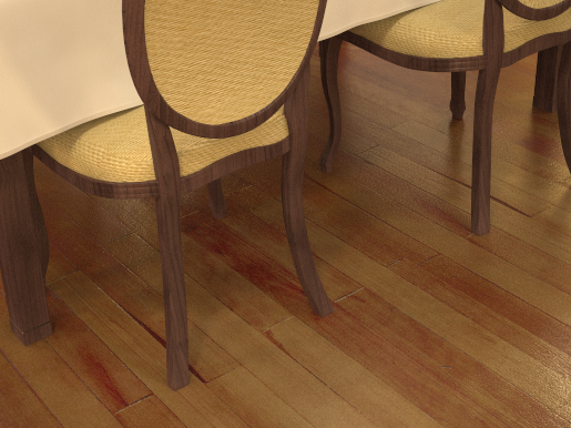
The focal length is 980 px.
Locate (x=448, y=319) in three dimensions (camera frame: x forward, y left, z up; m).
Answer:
(2.07, -0.33, -0.21)

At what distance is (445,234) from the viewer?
2338 mm

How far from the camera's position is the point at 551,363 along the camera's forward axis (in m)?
1.95

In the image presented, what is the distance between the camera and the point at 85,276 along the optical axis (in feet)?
7.26

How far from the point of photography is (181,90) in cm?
163

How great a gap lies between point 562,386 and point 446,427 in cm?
25

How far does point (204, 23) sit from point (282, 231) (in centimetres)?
85

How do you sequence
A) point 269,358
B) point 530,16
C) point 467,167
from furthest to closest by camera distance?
1. point 467,167
2. point 530,16
3. point 269,358

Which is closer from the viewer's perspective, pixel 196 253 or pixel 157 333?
pixel 157 333

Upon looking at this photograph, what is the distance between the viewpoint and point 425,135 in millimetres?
2774

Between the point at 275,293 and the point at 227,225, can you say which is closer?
the point at 275,293

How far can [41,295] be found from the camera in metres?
1.98

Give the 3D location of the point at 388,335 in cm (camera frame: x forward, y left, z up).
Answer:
(202, -20, -24)

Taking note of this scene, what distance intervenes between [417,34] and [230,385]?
89 centimetres

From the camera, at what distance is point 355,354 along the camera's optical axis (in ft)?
6.48

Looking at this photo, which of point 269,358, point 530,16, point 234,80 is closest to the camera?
point 234,80

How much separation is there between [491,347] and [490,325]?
7cm

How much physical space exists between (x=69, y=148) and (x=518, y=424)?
37.1 inches

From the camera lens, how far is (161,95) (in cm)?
161

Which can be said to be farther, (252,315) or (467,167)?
(467,167)

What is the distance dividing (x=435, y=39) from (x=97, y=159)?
0.85 m

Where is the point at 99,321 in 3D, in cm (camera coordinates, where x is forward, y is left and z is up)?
(207, 39, -23)

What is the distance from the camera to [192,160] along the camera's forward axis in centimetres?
174
